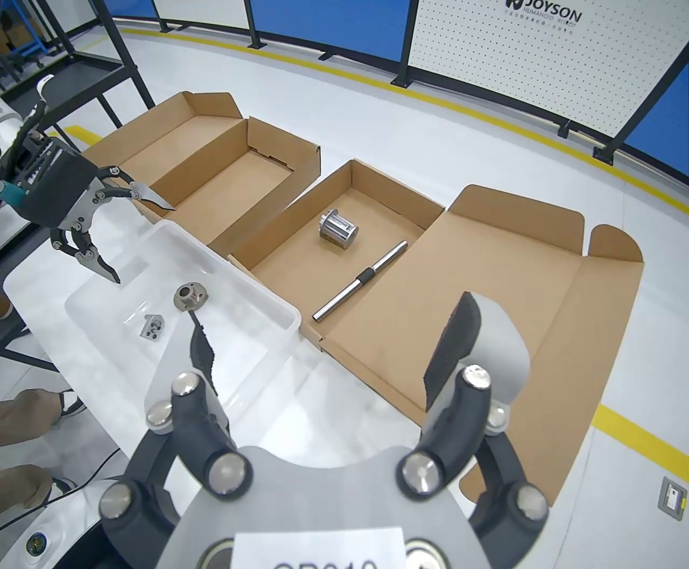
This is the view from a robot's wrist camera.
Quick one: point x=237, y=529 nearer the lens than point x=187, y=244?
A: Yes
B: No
A
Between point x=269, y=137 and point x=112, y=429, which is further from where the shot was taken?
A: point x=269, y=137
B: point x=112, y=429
A
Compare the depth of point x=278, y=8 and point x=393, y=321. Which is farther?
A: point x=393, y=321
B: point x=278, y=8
B
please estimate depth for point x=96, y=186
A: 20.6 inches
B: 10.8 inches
B
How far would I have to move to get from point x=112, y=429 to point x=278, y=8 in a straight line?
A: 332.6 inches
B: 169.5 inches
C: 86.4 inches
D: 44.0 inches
C
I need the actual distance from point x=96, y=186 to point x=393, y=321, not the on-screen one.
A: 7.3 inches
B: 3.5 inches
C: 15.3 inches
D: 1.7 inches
C
